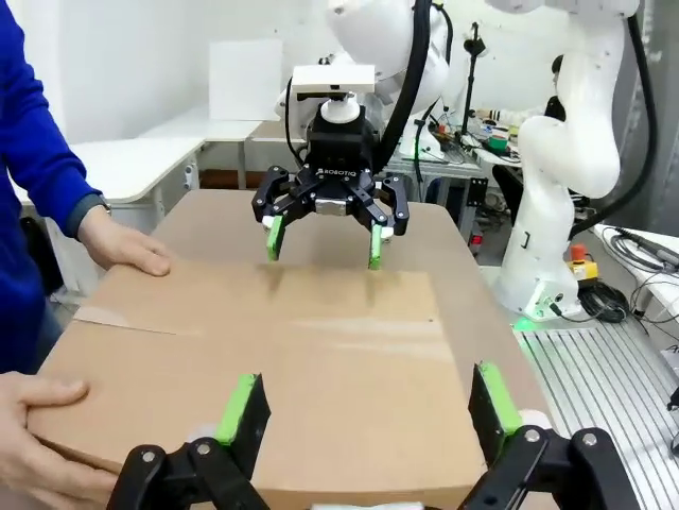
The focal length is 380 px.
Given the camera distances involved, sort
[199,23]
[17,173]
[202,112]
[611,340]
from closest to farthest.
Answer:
[17,173] < [611,340] < [202,112] < [199,23]

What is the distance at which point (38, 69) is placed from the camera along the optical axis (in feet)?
3.692

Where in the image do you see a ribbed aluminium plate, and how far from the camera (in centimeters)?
[605, 384], 57.9 centimeters

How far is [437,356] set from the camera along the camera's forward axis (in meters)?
0.309

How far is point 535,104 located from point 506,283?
310.7 centimetres

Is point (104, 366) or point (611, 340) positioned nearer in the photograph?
point (104, 366)

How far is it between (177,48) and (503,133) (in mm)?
2317

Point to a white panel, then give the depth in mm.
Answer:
[246, 78], 1792 mm

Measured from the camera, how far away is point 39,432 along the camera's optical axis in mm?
194

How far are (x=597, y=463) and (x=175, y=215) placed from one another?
0.770 m

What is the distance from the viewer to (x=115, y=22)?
1.443 meters

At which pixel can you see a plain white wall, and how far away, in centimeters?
(128, 54), 166.7 centimeters

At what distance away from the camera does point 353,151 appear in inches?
14.44

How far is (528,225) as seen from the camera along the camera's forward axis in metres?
0.682

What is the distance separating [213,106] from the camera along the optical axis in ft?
6.108

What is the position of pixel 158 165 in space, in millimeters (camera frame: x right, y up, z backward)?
(-518, 273, -999)

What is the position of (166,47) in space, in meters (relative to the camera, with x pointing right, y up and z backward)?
(-1.142, 1.403, -2.089)

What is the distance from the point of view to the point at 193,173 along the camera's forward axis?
1.709 metres

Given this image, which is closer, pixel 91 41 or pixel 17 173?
pixel 17 173

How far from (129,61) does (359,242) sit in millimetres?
1886
